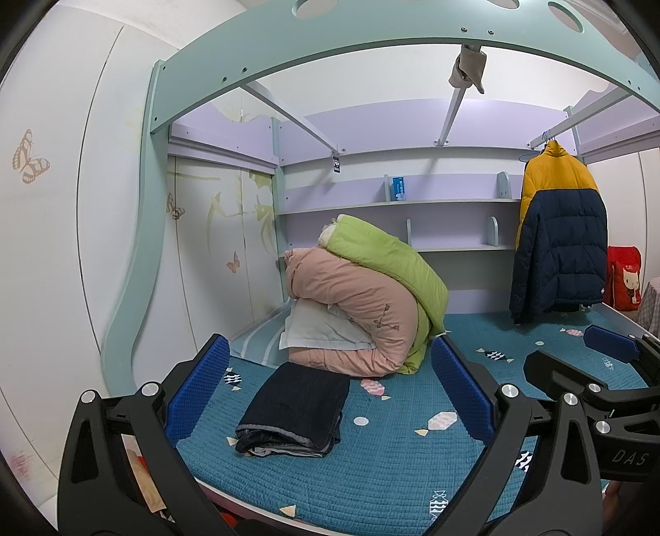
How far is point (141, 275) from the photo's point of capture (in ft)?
2.009

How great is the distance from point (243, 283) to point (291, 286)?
303 mm

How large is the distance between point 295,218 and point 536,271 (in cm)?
129.0

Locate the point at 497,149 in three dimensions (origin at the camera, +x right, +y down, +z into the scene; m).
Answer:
(0.909, -0.635, 1.042)

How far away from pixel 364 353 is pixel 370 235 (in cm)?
46.4

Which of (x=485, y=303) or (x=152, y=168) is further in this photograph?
(x=485, y=303)

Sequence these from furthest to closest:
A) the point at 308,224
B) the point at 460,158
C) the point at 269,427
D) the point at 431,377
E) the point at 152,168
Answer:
the point at 308,224, the point at 460,158, the point at 431,377, the point at 152,168, the point at 269,427

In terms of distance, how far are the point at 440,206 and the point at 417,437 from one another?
3.451ft

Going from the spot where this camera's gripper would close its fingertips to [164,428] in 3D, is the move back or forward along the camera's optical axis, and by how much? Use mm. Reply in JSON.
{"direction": "back", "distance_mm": 74}

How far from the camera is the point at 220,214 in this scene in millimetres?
1008

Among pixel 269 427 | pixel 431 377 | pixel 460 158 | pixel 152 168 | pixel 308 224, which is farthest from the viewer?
pixel 308 224

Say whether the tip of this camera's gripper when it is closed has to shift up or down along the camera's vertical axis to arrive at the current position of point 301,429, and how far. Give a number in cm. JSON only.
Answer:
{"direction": "down", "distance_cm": 35.9}

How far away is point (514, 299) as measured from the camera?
90.9 cm

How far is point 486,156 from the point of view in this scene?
42.36 inches

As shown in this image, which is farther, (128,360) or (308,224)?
(308,224)

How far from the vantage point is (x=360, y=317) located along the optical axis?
853 mm

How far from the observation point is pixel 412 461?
45.0 cm

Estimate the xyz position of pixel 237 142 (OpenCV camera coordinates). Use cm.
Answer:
(-43.3, -58.0, 103.1)

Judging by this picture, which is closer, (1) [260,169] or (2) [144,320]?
(2) [144,320]

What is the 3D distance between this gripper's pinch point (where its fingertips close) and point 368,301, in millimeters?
724

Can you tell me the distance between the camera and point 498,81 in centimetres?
91.7

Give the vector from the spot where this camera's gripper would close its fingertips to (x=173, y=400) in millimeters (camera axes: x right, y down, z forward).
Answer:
(-53, 12, -65)

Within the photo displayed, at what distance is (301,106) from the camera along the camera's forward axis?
4.367 feet

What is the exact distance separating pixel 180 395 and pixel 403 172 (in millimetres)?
1374

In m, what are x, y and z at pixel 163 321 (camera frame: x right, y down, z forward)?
(-0.566, 0.188, 0.713)

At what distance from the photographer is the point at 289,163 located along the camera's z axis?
55.25 inches

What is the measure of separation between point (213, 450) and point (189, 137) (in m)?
1.021
